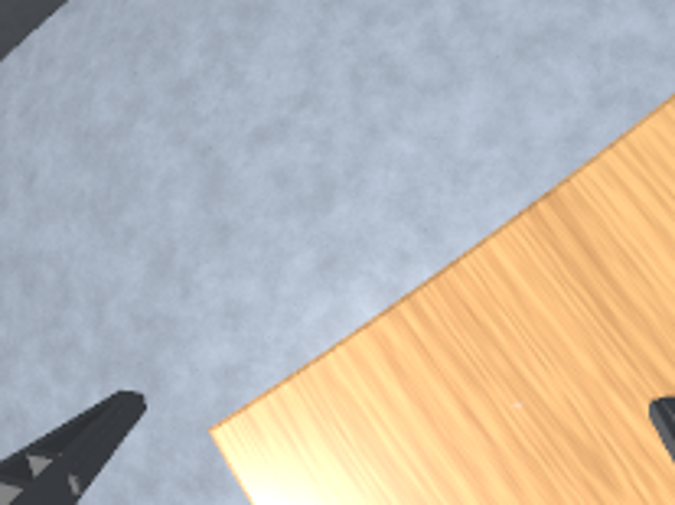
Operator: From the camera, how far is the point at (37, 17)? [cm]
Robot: about 139.2 cm
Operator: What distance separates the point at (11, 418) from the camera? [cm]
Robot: about 123.3 cm
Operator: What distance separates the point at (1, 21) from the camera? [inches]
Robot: about 52.7 in
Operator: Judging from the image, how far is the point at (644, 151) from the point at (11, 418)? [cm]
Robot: about 136.7 cm
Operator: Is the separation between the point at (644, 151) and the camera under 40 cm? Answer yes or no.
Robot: yes
